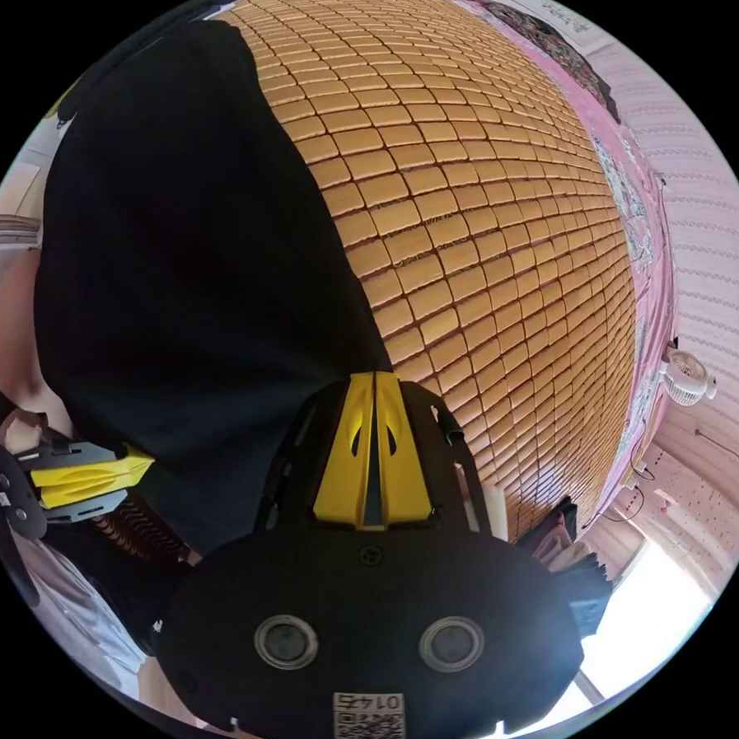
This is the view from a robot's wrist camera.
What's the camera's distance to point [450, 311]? 20.0 centimeters from the camera.
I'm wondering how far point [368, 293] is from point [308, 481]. Just about 15.1 centimeters.
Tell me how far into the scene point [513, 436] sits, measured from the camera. Around 26.2 centimeters.
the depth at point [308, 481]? Somewhere near 6.6 centimeters.
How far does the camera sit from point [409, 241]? 17.7 centimeters, roughly.
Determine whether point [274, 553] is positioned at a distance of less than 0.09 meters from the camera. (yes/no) yes
